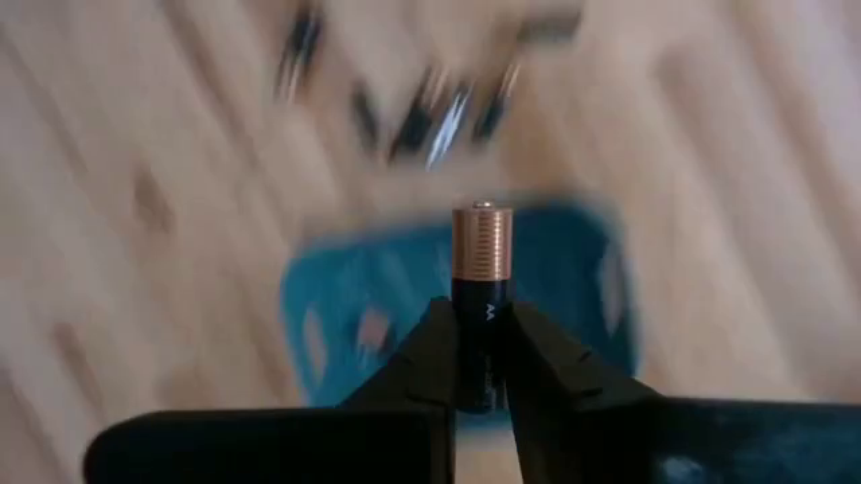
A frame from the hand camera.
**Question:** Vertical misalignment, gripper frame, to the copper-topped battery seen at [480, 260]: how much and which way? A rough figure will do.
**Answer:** In the end effector frame, the vertical misalignment between the approach axis and the copper-topped battery seen at [480, 260] is 2 cm up.

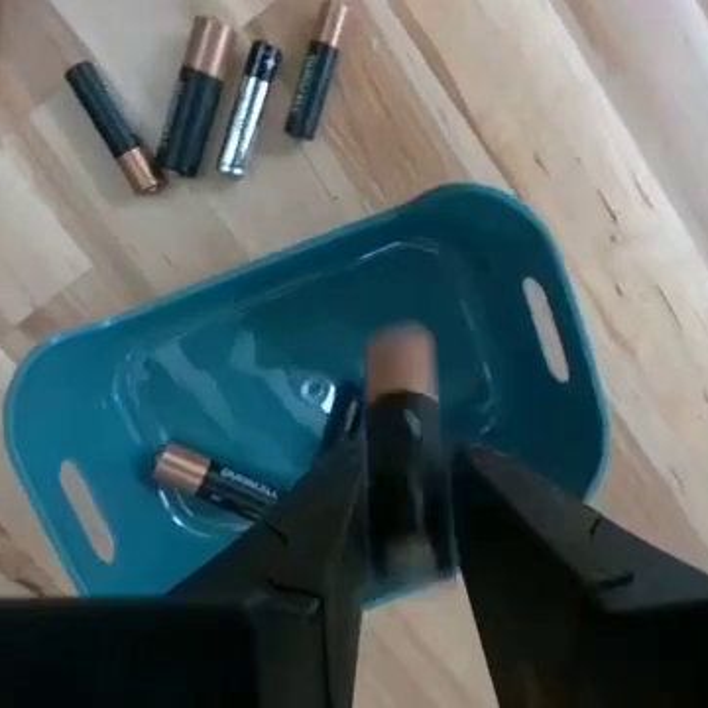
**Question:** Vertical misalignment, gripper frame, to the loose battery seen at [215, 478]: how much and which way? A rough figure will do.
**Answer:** In the end effector frame, the vertical misalignment between the approach axis and the loose battery seen at [215, 478] is 6 cm down.

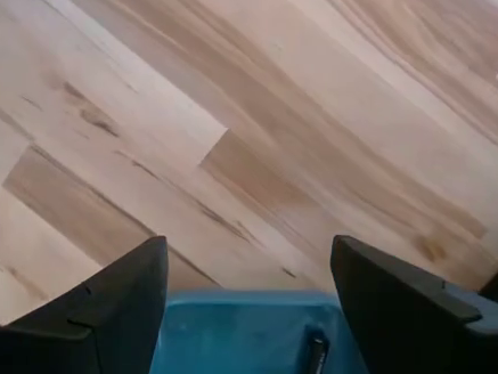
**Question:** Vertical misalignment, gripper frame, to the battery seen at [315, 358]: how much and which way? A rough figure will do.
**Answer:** In the end effector frame, the vertical misalignment between the approach axis and the battery seen at [315, 358] is 14 cm down.

